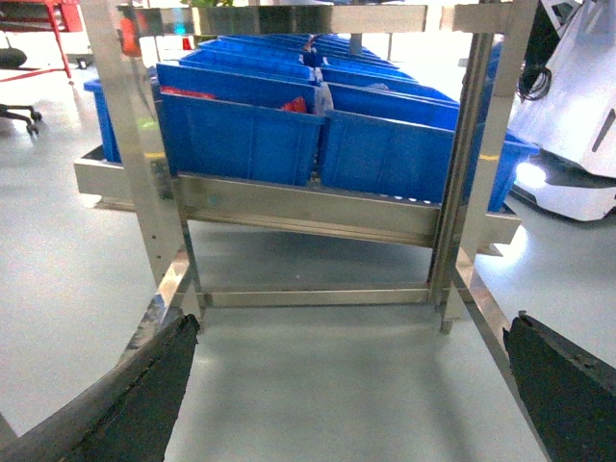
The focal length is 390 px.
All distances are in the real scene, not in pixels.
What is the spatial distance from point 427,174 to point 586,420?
0.851 m

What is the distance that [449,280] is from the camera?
81.9 cm

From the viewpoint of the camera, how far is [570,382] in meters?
0.076

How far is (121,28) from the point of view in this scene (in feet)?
1.803

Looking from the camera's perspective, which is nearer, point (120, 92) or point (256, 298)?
point (120, 92)

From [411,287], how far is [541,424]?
868 mm

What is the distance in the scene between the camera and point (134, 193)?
2.467ft

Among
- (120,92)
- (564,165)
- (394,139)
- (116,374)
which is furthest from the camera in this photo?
(564,165)

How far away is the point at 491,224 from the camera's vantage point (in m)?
0.871

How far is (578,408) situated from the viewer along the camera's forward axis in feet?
0.245

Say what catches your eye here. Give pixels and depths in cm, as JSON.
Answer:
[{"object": "white machine", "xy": [577, 126], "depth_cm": 133.6}]

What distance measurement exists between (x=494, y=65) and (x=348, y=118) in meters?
0.282

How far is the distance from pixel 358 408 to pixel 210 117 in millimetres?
642

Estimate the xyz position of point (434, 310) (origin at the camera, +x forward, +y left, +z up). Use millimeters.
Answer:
(970, -303, -179)

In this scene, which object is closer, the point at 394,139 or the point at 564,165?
the point at 394,139

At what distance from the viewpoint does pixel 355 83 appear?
1.439 meters

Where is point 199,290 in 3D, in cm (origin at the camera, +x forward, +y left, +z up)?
(84.2, 24.8, -11.1)

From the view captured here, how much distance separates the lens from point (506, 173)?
2.884 ft
